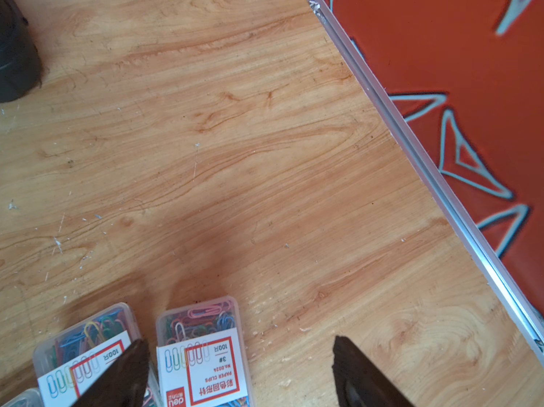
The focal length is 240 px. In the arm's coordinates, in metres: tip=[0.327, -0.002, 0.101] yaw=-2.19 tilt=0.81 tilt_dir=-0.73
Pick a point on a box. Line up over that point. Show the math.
Box: pixel (202, 359)
Where the gripper would land: (232, 335)
Error right in the picture ≈ -0.017 m
Error up in the picture ≈ -0.012 m
Picture right, in the arm's axes = (cos(yaw), sin(yaw)) = (cos(-2.19), sin(-2.19)) = (-0.580, -0.814)
Picture up, in the arm's axes = (-sin(yaw), cos(yaw)) = (0.814, -0.580)
Move = error right · picture right + error up · picture up = -0.017 · (-0.580, -0.814) + (-0.012) · (0.814, -0.580) = (0.000, 0.021) m
Goal = tip + move = (0.327, -0.002) + (0.000, 0.021) = (0.327, 0.019) m
Distance to move = √(0.000² + 0.021²) = 0.021 m
Lined up to begin with (within 0.02 m)? 0.021 ≥ 0.02, so no
